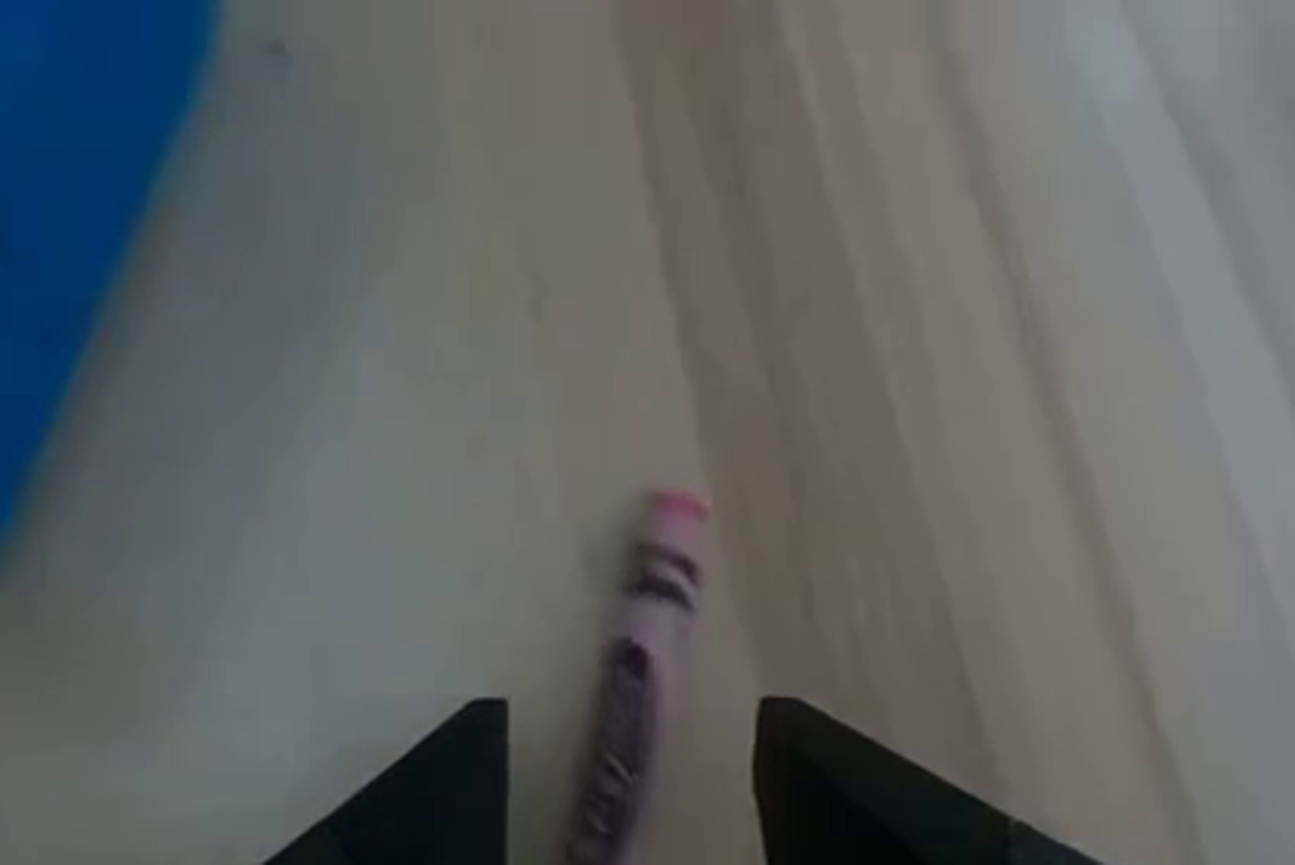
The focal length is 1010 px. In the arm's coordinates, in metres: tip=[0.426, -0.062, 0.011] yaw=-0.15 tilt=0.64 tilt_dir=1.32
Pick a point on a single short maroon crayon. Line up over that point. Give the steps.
Single short maroon crayon: at (614, 730)
Spot straight below the gripper: (623, 748)
Error right in the image: about -0.001 m
Error up in the image: about 0.003 m
Image right, in the arm's axes = (cos(yaw), sin(yaw)) = (cos(-0.15), sin(-0.15)) = (0.989, -0.149)
Image up, in the arm's axes = (-sin(yaw), cos(yaw)) = (0.149, 0.989)
Move = error right * image right + error up * image up = -0.001 * (0.989, -0.149) + 0.003 * (0.149, 0.989) = (-0.001, 0.003) m
Target = tip + move = (0.426, -0.062) + (-0.001, 0.003) = (0.425, -0.059) m
Distance to move = sqrt((-0.001)^2 + 0.003^2) = 0.003 m
Lined up before the move (within 0.02 m)? 0.003 < 0.02, so yes
